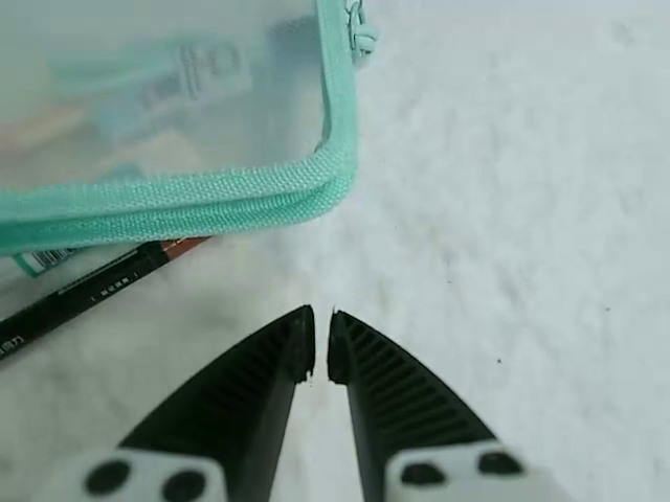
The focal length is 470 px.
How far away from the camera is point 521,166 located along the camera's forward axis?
21.0 cm

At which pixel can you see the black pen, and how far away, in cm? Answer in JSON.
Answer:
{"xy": [94, 288], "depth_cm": 15.6}

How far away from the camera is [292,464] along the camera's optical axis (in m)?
0.15

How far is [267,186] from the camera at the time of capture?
12.4 cm

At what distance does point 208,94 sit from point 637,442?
8.46 inches

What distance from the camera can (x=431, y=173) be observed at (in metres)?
0.20

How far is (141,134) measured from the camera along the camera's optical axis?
19.3 centimetres

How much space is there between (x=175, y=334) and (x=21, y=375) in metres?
0.05

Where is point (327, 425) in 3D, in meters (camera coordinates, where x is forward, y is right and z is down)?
(0.161, -0.006, 0.059)

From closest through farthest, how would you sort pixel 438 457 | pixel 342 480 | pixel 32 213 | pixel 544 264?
pixel 438 457
pixel 32 213
pixel 342 480
pixel 544 264

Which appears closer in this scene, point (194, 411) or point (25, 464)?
point (194, 411)

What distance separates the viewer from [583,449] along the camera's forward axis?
16.6cm

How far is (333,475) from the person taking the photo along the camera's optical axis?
155 millimetres

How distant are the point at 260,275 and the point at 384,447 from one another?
0.350ft

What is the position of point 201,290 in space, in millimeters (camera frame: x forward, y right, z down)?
(175, -54, 14)

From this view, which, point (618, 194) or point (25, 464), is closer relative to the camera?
point (25, 464)

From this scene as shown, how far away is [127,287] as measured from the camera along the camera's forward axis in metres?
0.17

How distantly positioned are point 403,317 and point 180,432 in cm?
10.7
